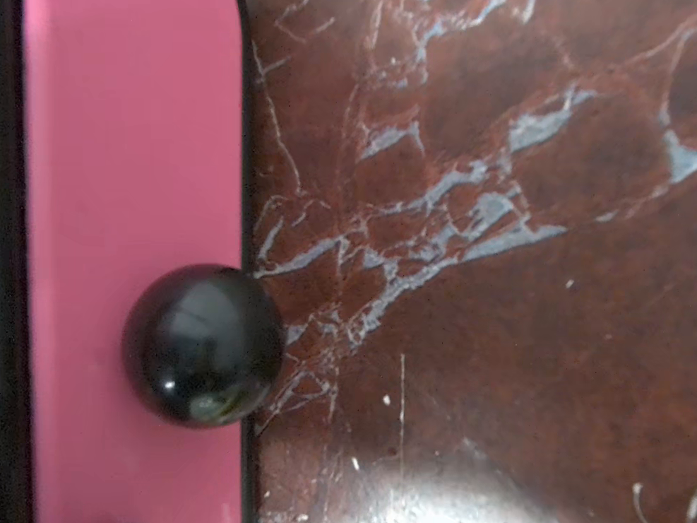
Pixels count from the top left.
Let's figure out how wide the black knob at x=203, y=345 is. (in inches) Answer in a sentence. The black knob at x=203, y=345 is roughly 1.1 in across.
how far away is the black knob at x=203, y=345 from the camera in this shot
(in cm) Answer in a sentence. In this image, the depth of the black knob at x=203, y=345 is roughly 8.7 cm.
